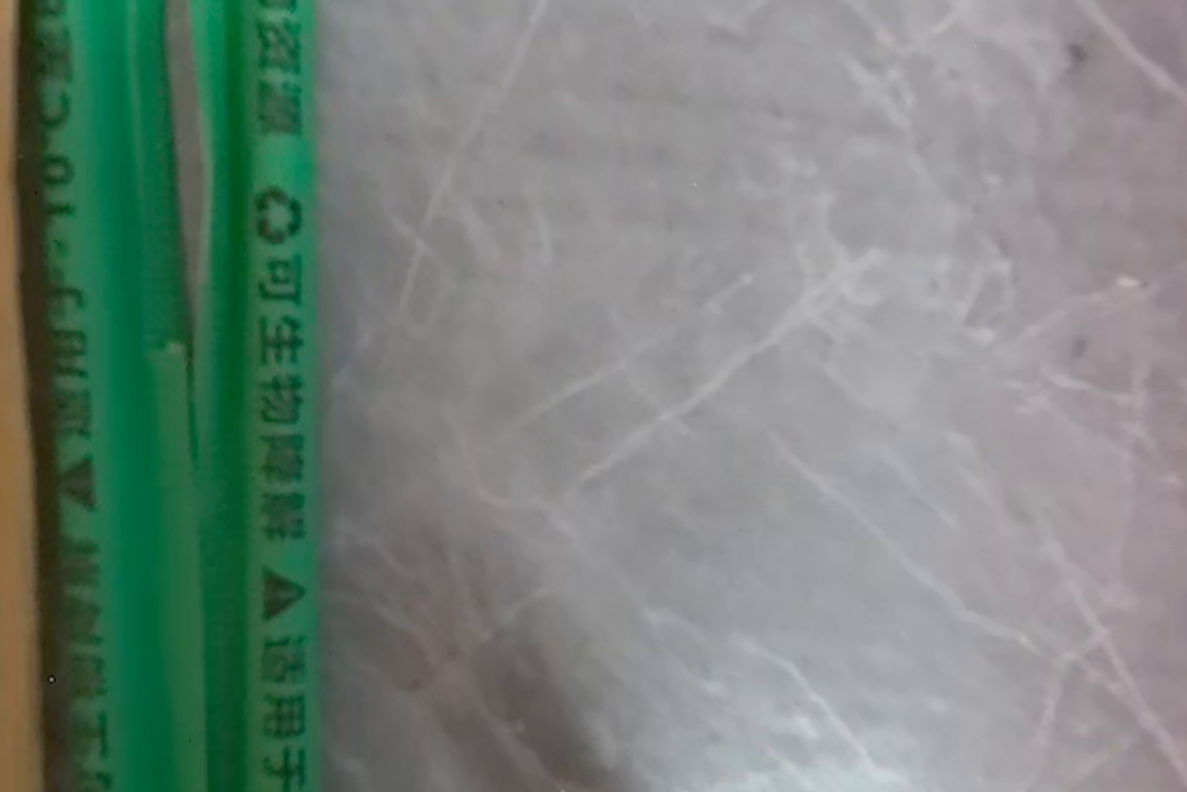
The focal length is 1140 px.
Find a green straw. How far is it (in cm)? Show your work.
Location: (100, 63)
Opposite edges: (44, 263), (181, 257)
Apparent size = √((181 - 44)² + (263 - 257)²) = 137 px
Physical size ≈ 1.1 cm
Depth = focal length × physical size / apparent size = 1140 × 1.1 / 137 = 9.2 cm
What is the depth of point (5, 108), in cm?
8.9
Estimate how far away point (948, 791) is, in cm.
10.8
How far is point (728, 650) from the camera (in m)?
0.104
